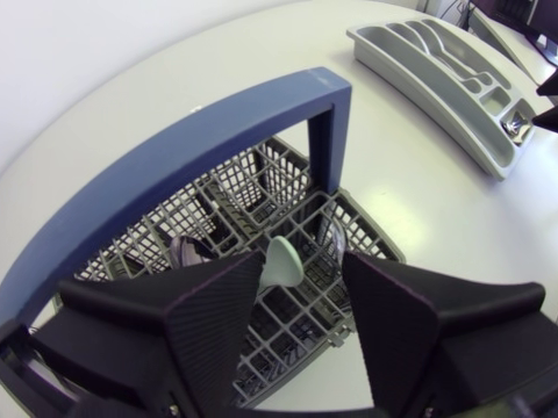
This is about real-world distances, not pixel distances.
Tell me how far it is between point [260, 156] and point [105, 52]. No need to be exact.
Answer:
I'd say 507 mm.
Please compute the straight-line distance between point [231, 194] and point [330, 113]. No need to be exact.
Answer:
They're about 87 mm apart.
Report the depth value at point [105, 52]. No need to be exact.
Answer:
It's 394 mm away.
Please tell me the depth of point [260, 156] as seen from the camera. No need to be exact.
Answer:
Looks like 181 mm.
